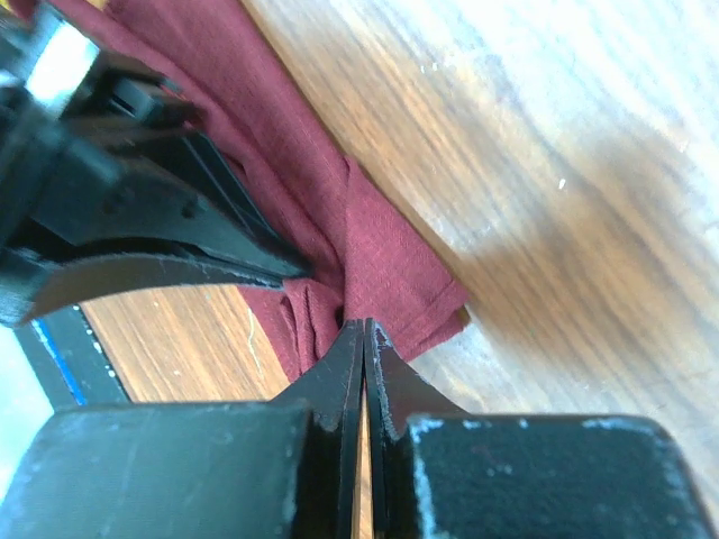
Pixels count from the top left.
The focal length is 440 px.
(1) Compute the depth of pixel (498, 121) in camera coordinates. (Unit: cm) Answer in JSON.
Solution: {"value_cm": 16.8}
(2) Distance of pixel (264, 70) from the lens, in cm? Answer in JSON.
Solution: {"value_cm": 21.0}
(3) Find which of pixel (652, 353) and pixel (517, 389) lies farther from the camera. Answer in JSON.
Solution: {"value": "pixel (517, 389)"}
(4) Out of pixel (57, 48) and pixel (408, 226), which one is the farther away? Answer in JSON.
Solution: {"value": "pixel (408, 226)"}
(5) Need depth of pixel (392, 323) from the camera. (Unit: cm) Answer in JSON.
Solution: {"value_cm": 19.5}
(6) Tell me how far it is between pixel (57, 48) and pixel (498, 121). (Unit: cm) Answer in JSON.
Solution: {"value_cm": 13.8}
